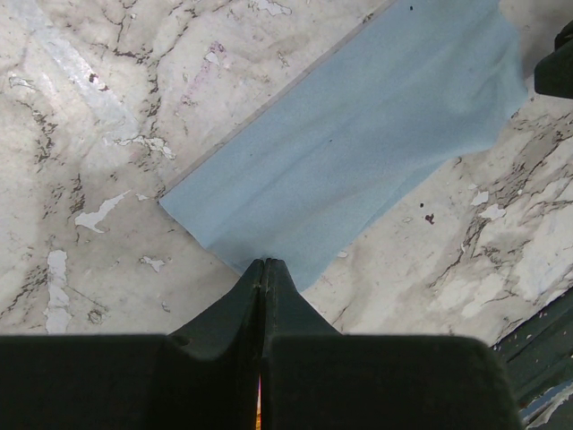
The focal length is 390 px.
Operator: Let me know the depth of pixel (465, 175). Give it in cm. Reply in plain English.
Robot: Seen from the camera, pixel (465, 175) lies at a depth of 16.3 cm.
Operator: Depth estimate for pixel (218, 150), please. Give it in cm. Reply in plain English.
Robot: From where the picture was taken, pixel (218, 150) is about 13.2 cm away.
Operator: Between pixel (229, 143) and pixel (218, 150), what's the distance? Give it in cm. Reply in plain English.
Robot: The Euclidean distance from pixel (229, 143) to pixel (218, 150) measures 0.5 cm.
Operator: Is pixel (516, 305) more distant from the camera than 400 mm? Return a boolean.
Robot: False
